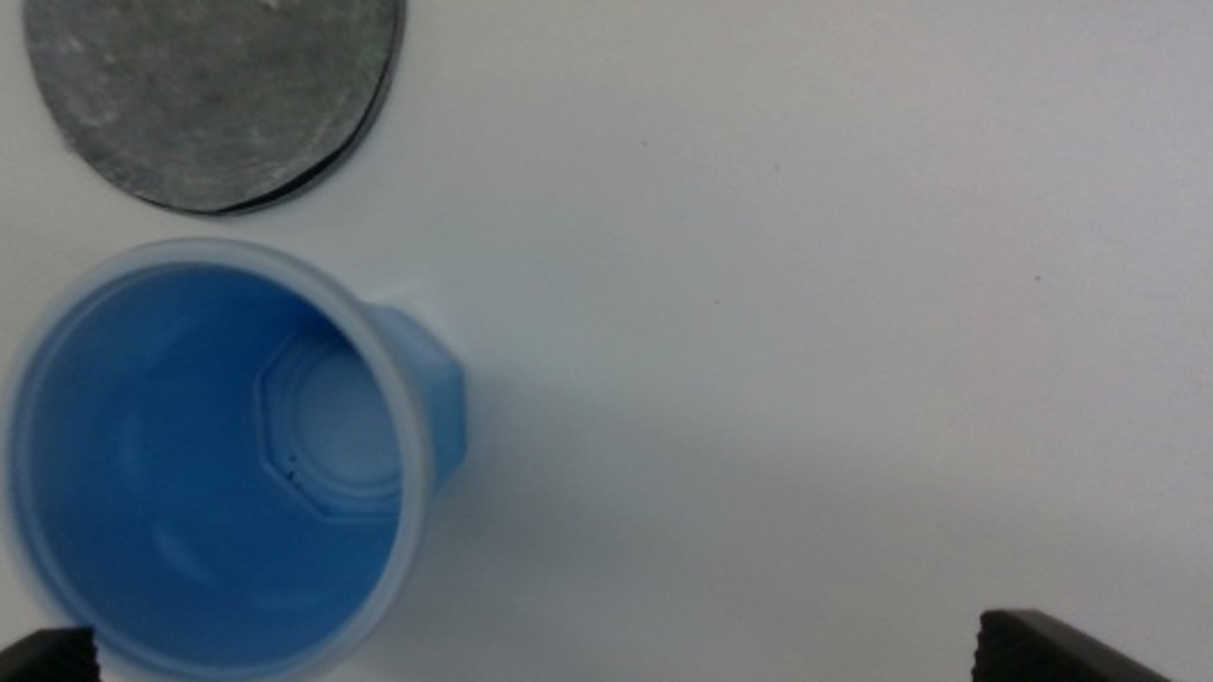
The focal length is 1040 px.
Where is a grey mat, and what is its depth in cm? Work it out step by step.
Location: (213, 100)
Opposite edges: (47, 108), (379, 108)
Apparent size = 379 − 47 = 332 px
Physical size ≈ 7.8 cm
Distance from the camera = focal length × physical size / apparent size = 1040 × 7.8 / 332 = 24.4 cm
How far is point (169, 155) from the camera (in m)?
0.23
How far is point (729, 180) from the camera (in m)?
0.21
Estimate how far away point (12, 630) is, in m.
0.26
